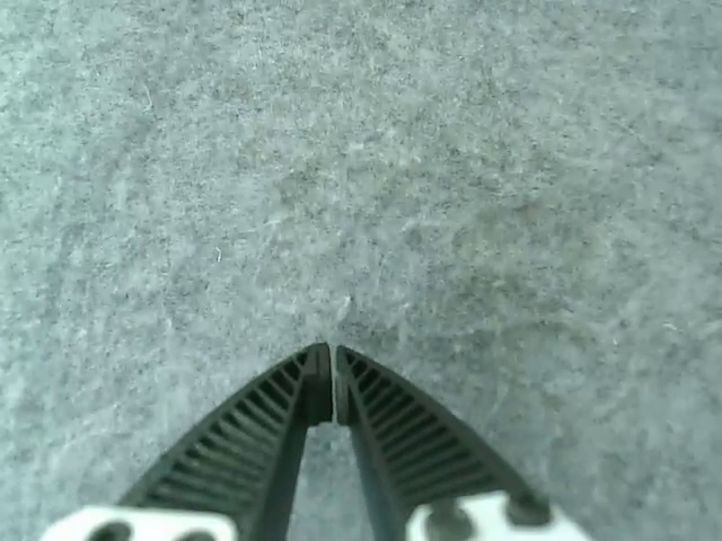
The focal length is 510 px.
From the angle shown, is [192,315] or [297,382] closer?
[297,382]

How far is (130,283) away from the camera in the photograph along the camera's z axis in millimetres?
170

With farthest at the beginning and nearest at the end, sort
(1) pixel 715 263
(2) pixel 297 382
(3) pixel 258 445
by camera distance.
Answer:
(1) pixel 715 263
(2) pixel 297 382
(3) pixel 258 445

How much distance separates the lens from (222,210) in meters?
0.180

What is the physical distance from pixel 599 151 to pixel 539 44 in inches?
2.11

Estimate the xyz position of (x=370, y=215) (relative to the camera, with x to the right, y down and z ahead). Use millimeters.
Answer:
(4, -20, 181)

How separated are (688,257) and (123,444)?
19.7cm

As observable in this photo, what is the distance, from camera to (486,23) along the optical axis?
0.700ft

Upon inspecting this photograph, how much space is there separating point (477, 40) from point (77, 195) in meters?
0.166

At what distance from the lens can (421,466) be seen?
0.291ft

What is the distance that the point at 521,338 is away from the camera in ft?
0.550

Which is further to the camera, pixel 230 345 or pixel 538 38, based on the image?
pixel 538 38

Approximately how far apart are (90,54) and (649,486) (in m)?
0.248

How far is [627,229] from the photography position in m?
0.183

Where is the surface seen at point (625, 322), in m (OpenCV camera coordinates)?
(0.089, 0.017, 0.171)

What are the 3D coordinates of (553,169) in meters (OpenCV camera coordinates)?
(0.072, -0.038, 0.190)

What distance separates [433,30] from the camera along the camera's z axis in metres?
0.211

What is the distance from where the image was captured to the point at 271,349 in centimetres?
16.4

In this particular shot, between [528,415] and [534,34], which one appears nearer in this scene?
[528,415]

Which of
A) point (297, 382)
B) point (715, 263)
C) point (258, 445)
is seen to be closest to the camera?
point (258, 445)

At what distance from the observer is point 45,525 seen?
14.4cm

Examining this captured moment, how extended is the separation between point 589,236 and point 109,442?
171mm

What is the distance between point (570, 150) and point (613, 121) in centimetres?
2.4
